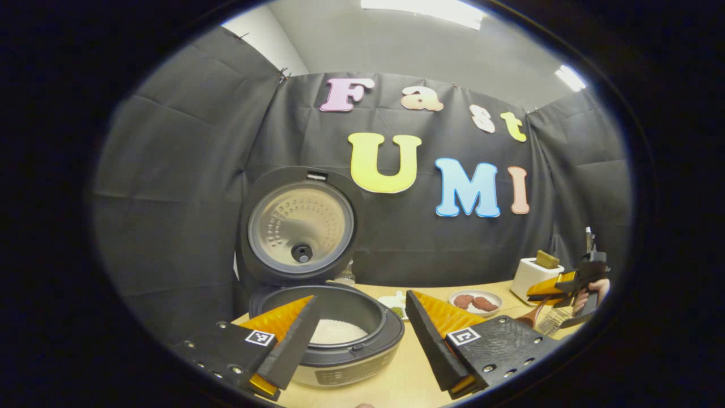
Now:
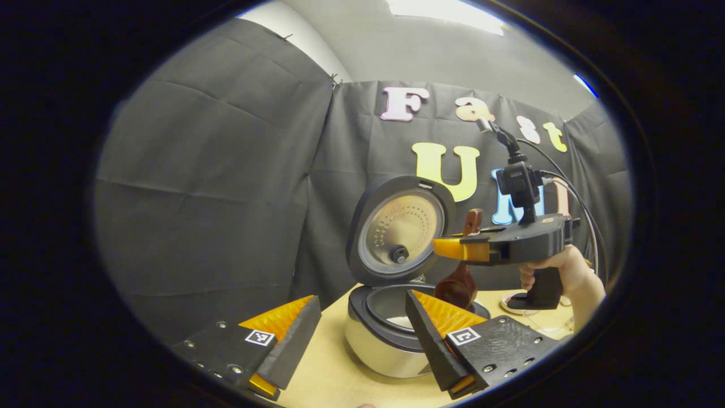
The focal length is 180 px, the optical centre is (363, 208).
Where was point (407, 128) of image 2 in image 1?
[345, 118]
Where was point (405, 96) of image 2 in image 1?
[349, 87]
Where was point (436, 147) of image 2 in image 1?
[375, 136]
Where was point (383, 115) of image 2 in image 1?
[322, 107]
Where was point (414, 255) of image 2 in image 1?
[322, 254]
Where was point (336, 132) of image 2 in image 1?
[273, 127]
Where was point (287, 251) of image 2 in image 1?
[224, 250]
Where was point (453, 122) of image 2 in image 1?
[397, 111]
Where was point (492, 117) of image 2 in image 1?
[441, 106]
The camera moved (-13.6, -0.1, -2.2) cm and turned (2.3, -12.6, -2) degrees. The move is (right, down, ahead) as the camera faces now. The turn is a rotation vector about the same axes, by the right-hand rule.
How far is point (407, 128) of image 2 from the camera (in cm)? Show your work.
In image 1: (345, 118)
Lens distortion: too large to triangulate
Estimated depth ≈ 93.2 cm
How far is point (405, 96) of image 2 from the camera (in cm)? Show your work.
In image 1: (349, 87)
Lens distortion: too large to triangulate
Estimated depth ≈ 97.0 cm
